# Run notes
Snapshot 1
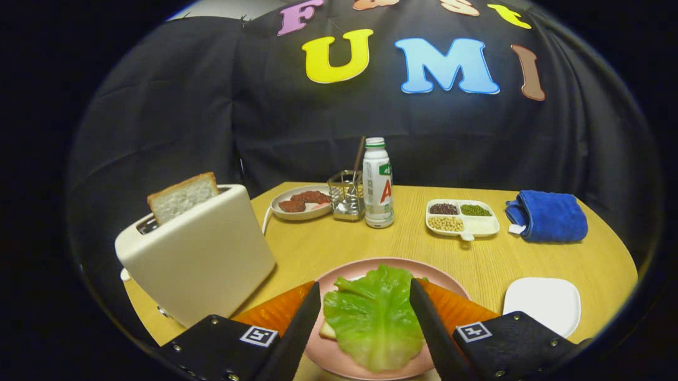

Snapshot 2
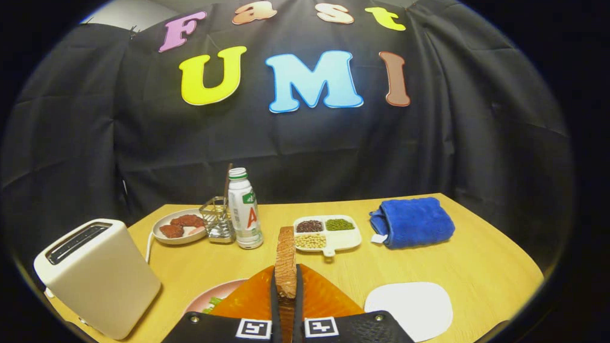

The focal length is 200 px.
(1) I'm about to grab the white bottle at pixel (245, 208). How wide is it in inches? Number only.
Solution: 2.4
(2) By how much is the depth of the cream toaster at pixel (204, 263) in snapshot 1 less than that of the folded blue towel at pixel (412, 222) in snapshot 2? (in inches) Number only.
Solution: 7.3
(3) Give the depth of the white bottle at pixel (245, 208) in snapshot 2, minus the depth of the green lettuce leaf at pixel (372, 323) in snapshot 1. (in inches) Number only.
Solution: 8.6
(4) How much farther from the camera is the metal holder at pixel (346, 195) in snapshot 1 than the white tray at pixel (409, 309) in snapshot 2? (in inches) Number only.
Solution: 10.0
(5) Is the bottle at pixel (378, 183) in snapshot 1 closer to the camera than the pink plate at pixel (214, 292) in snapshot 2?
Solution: no
